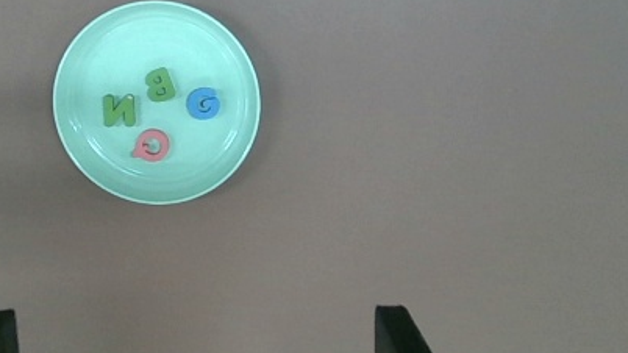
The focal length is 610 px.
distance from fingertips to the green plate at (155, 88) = 44 cm.
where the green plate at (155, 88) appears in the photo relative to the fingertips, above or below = Above.
